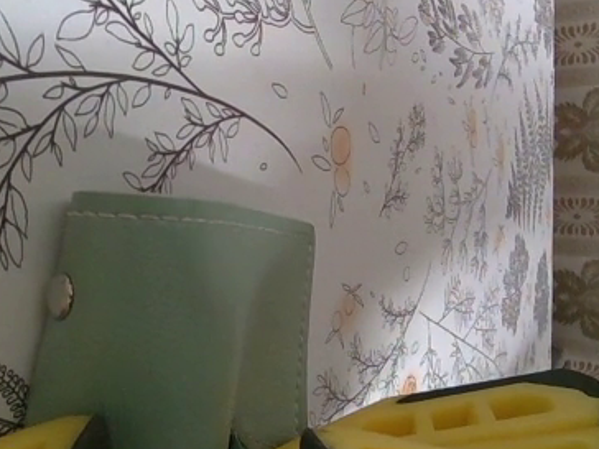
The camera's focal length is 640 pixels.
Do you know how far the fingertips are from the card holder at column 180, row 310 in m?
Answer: 0.022
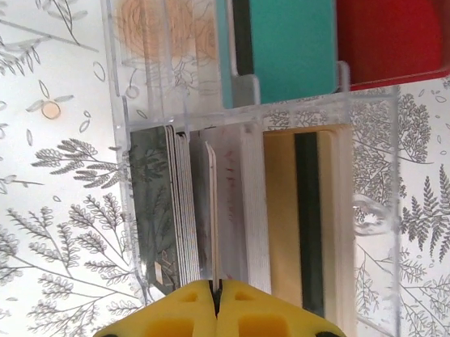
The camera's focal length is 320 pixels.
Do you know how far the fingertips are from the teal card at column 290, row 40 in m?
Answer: 0.098
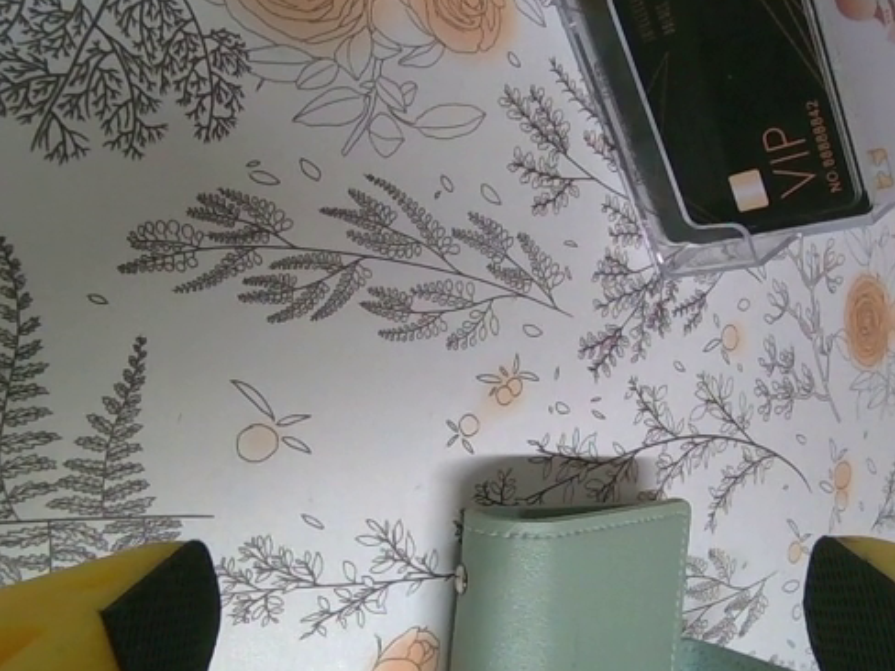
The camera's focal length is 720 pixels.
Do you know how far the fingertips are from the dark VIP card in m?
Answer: 0.137
